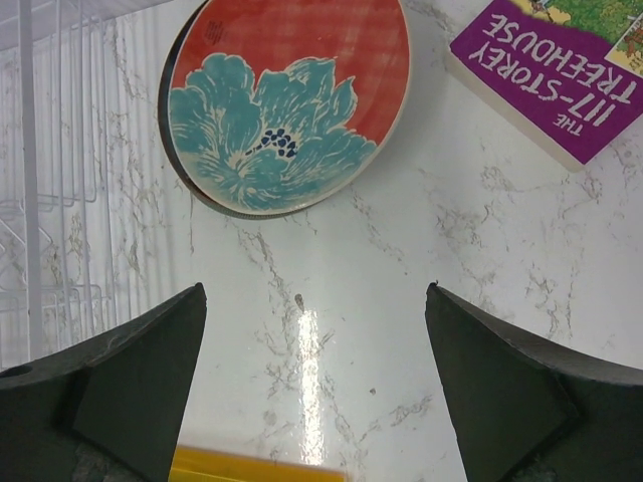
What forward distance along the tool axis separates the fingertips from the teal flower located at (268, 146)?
Estimated 19.2 centimeters.
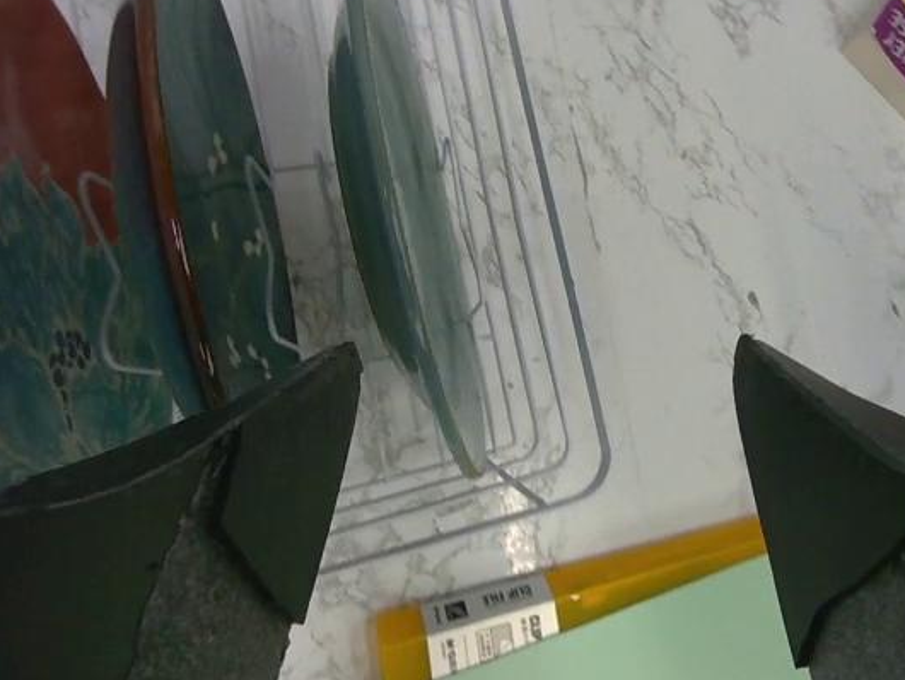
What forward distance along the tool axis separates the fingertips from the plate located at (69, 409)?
Estimated 3.6 centimeters.
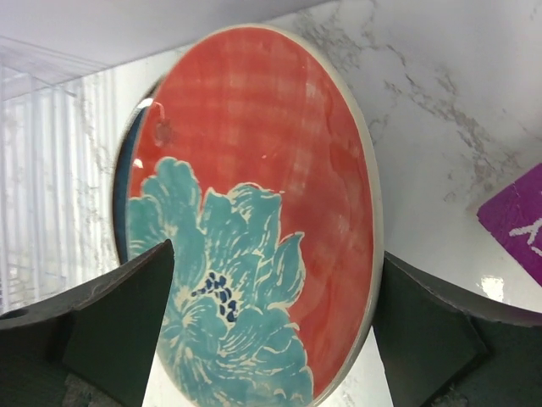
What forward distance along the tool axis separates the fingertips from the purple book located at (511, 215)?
Estimated 1.0 centimeters.
